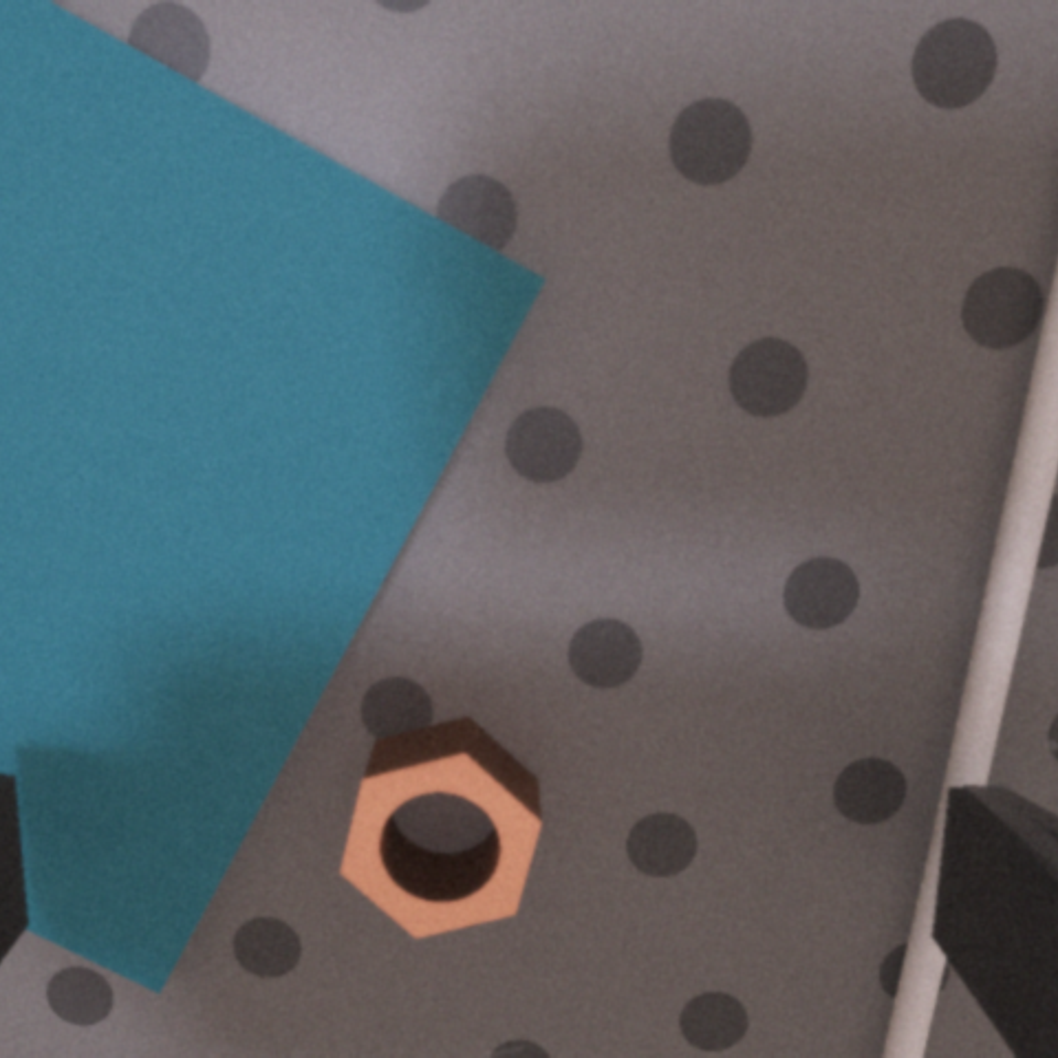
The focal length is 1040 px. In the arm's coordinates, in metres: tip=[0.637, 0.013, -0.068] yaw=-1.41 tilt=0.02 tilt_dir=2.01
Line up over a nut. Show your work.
Nut: at (435, 876)
Going straight down, the gripper lands at: (483, 809)
Error right in the image ≈ -0.005 m
Error up in the image ≈ -0.005 m
Image right, in the arm's axes = (cos(yaw), sin(yaw)) = (cos(-1.41), sin(-1.41)) = (0.160, -0.987)
Image up, in the arm's axes = (-sin(yaw), cos(yaw)) = (0.987, 0.160)
Move = error right × image right + error up × image up = -0.005 × (0.160, -0.987) + (-0.005) × (0.987, 0.160) = (-0.006, 0.004) m
New position = tip + move = (0.637, 0.013) + (-0.006, 0.004) = (0.631, 0.017) m
Distance to move = √((-0.006)² + 0.004²) = 0.007 m
Lined up already (within 0.02 m)? 0.007 < 0.02, so yes
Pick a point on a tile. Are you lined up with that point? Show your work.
Tile: at (87, 439)
Going straight down, the gripper lands at: (483, 809)
Error right in the image ≈ -0.042 m
Error up in the image ≈ 0.043 m
Image right, in the arm's axes = (cos(yaw), sin(yaw)) = (cos(-1.41), sin(-1.41)) = (0.160, -0.987)
Image up, in the arm's axes = (-sin(yaw), cos(yaw)) = (0.987, 0.160)
Move = error right × image right + error up × image up = -0.042 × (0.160, -0.987) + 0.043 × (0.987, 0.160) = (0.036, 0.048) m
New position = tip + move = (0.637, 0.013) + (0.036, 0.048) = (0.673, 0.061) m
Distance to move = √(0.036² + 0.048²) = 0.060 m
Lined up (within 0.02 m)? 0.060 ≥ 0.02, so no
